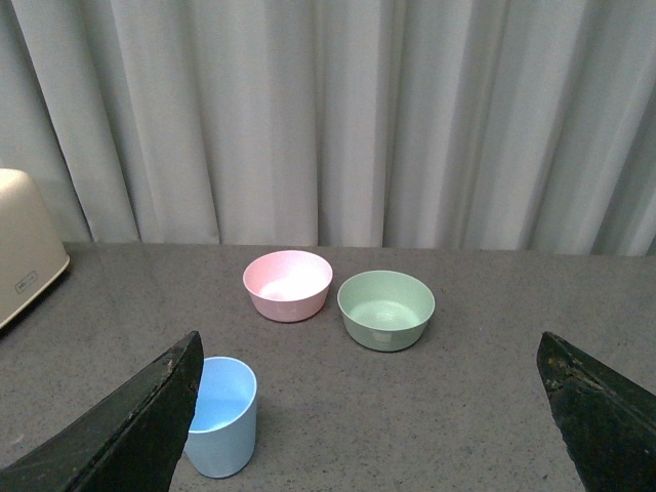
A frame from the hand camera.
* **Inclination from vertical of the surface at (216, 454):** 7 deg
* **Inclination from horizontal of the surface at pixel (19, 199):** 86 deg
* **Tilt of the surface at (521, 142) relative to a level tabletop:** 88 deg
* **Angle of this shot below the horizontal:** 30 deg
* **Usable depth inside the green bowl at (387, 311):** 4.1 centimetres
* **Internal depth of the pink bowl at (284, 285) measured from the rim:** 4.3 centimetres
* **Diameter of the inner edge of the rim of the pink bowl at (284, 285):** 11.1 centimetres
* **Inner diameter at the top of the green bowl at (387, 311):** 11.1 centimetres
